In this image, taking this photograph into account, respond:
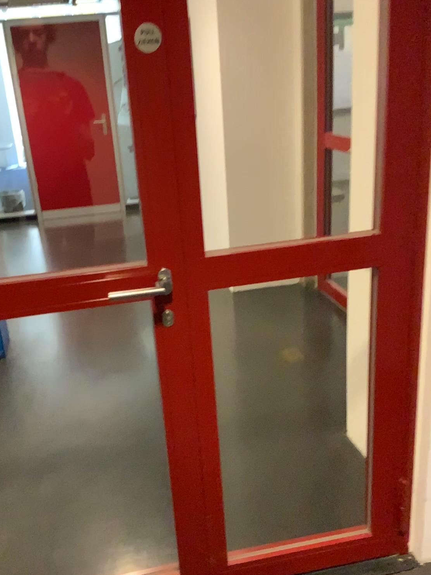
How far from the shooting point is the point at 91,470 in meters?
2.59

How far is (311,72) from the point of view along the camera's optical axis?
4.08 m

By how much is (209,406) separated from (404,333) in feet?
1.93

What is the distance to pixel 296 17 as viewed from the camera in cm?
398

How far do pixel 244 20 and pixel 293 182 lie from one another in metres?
1.10

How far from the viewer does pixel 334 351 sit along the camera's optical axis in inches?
140

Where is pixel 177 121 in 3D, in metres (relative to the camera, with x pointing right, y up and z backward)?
(-0.09, 0.38, -1.44)

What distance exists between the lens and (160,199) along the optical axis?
4.90ft

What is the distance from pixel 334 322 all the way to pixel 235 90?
165cm

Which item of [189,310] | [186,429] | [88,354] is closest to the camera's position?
[189,310]

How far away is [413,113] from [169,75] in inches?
24.8

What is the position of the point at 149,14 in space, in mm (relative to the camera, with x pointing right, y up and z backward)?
(-146, 597, -1366)

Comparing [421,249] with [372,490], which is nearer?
[421,249]

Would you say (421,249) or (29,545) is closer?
(421,249)

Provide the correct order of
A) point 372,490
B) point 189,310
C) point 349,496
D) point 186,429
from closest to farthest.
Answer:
1. point 189,310
2. point 186,429
3. point 372,490
4. point 349,496

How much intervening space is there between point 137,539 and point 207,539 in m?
0.41

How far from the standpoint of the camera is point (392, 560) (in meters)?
2.03

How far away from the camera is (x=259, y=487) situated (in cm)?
240

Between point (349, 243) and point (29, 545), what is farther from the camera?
point (29, 545)

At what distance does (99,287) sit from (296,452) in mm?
1455

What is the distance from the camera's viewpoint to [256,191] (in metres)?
4.32

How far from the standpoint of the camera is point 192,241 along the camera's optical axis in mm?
1577

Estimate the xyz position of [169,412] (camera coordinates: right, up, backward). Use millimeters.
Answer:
(-128, -346, -1714)
